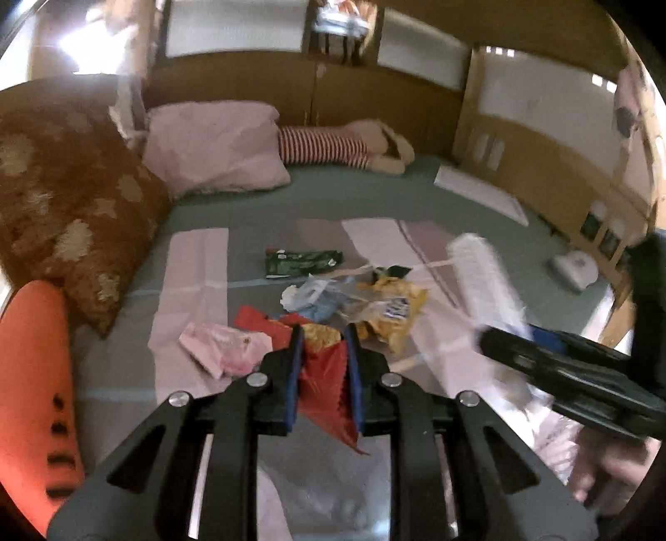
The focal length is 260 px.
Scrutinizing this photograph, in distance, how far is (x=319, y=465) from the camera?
0.224 metres

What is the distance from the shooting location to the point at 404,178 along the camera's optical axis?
0.991 meters

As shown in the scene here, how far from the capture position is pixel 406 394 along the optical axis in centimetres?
7.1

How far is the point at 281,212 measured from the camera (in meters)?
0.638

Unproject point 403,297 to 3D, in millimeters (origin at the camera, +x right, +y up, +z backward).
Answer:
(117, -43, -358)

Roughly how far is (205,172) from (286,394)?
2.420 ft

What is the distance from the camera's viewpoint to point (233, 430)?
2.22 inches

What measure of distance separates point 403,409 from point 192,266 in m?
0.466

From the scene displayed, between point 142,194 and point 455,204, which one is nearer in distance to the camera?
point 142,194

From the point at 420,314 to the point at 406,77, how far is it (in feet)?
4.695

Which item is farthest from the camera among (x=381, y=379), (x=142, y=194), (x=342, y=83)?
(x=342, y=83)

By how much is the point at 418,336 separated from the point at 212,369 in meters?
0.309

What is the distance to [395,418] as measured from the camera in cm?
6.5

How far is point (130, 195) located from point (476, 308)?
1.852 feet

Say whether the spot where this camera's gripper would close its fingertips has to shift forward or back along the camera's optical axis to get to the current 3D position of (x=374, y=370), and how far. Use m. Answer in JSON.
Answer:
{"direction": "back", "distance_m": 0.043}

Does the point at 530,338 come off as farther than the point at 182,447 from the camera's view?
Yes

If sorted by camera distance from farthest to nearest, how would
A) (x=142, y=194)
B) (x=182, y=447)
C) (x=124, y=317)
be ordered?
(x=142, y=194) → (x=124, y=317) → (x=182, y=447)

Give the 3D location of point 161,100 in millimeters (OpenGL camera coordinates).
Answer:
(-770, 799, -842)

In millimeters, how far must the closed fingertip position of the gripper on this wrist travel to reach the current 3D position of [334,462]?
208

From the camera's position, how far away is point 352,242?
1.849 feet

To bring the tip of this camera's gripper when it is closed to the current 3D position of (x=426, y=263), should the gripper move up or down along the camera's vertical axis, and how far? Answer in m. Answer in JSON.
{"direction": "up", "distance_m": 0.045}

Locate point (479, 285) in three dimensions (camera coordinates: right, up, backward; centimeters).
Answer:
(11.0, -1.2, -15.6)

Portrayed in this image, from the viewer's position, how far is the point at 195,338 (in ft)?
0.962

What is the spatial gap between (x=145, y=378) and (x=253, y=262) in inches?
11.36

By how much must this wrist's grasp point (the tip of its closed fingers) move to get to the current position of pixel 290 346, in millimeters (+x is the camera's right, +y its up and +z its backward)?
(-13, 2, 29)

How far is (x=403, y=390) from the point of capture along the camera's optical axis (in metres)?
0.073
